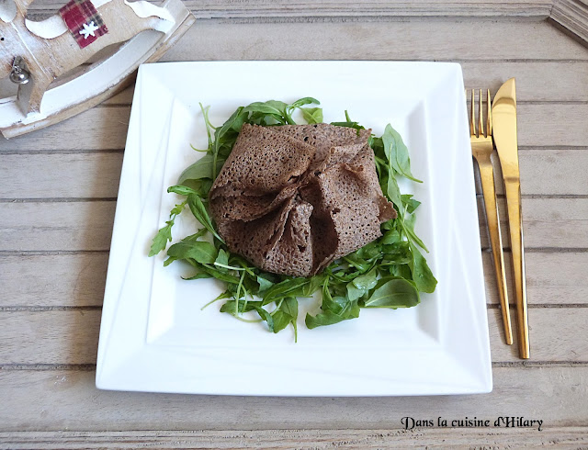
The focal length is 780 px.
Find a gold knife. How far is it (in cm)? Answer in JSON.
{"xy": [512, 199], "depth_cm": 61.1}
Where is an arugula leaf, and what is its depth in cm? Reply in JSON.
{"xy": [393, 294], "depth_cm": 55.6}
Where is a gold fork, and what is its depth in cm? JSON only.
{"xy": [490, 199], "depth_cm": 61.0}
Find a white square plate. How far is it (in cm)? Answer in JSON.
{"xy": [328, 354], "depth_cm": 54.8}
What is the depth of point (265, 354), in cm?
54.9
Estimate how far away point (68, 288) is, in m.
0.60
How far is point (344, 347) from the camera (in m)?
0.55
